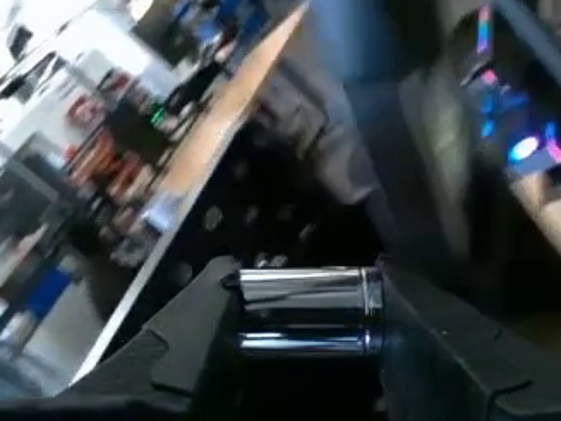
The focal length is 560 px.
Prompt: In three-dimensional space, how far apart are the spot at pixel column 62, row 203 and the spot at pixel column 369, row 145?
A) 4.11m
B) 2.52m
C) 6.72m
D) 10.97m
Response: A

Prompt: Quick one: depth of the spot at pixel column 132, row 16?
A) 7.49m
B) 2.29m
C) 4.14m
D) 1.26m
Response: C

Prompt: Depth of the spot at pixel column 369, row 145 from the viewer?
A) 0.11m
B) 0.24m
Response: A

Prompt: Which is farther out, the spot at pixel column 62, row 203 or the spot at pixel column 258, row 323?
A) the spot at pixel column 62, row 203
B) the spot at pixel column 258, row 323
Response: A

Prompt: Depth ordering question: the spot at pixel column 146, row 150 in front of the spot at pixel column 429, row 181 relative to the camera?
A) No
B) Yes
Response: A

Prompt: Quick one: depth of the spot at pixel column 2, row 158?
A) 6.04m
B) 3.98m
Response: B

